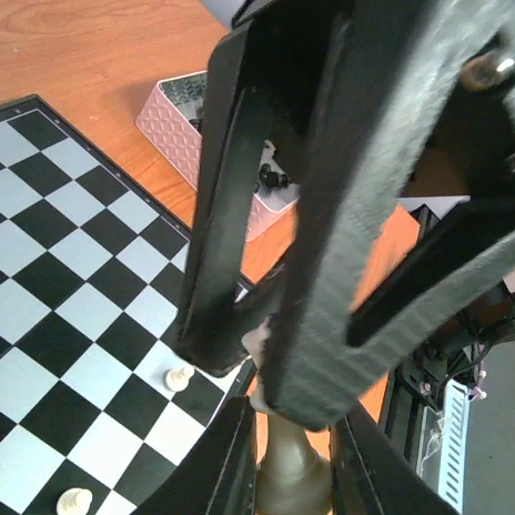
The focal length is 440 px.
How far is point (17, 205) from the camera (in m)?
0.295
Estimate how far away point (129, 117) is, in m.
0.433
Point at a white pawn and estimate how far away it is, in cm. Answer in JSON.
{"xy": [76, 500], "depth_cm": 22.6}
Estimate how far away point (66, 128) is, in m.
0.358
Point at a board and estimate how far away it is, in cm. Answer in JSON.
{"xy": [61, 260], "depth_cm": 29.5}
